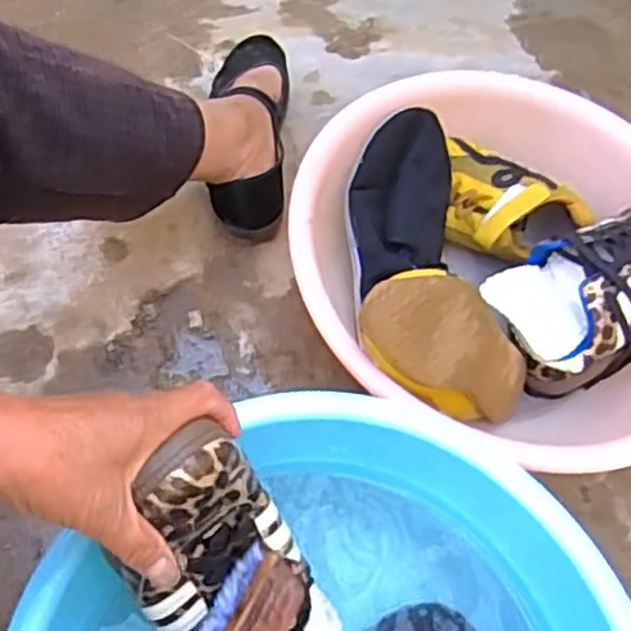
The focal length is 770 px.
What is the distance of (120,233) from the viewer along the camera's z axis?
0.712 metres

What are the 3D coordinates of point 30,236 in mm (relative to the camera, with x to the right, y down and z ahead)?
(-270, -76, 704)

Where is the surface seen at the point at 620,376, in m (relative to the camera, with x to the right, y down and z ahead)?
(0.258, 0.049, 0.689)

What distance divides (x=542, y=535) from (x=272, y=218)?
0.345 meters

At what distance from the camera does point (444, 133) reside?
73.6 centimetres

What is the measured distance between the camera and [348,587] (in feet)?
1.782

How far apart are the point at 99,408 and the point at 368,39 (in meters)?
0.677

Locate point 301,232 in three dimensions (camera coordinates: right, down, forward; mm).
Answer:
(-13, -69, 620)

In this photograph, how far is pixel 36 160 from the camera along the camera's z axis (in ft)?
1.542

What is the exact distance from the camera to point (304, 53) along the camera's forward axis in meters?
0.884

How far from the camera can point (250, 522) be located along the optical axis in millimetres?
464

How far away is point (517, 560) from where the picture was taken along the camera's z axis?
0.543 meters

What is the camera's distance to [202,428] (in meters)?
0.420

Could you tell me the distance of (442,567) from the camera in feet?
1.853
